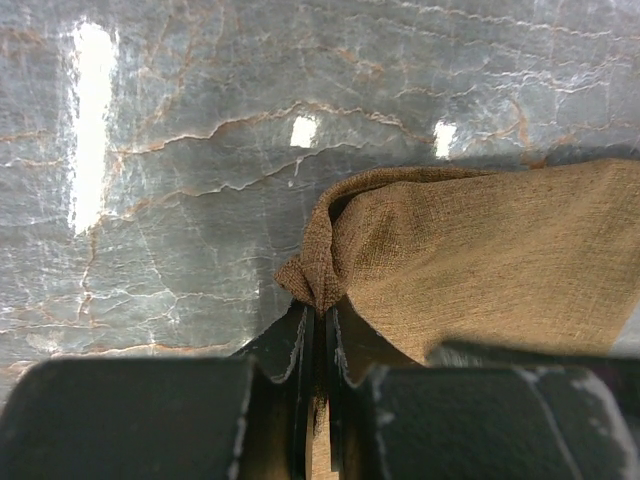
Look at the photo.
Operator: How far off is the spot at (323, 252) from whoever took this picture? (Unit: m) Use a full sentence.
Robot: Relative to the camera, the spot at (323, 252) sits at a depth of 0.137 meters.
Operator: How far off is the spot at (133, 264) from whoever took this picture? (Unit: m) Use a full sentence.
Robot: Relative to the camera, the spot at (133, 264) sits at a depth of 0.148 meters.
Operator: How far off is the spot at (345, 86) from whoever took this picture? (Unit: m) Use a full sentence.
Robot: Relative to the camera, the spot at (345, 86) sits at a depth of 0.141 meters.
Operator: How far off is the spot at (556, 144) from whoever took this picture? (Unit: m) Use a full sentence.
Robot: Relative to the camera, the spot at (556, 144) sits at a depth of 0.183 meters.
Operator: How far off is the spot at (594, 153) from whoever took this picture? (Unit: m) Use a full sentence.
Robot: Relative to the camera, the spot at (594, 153) sits at a depth of 0.193 meters.
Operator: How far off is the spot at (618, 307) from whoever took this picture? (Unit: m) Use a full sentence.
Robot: Relative to the camera, the spot at (618, 307) sits at a depth of 0.239 meters.
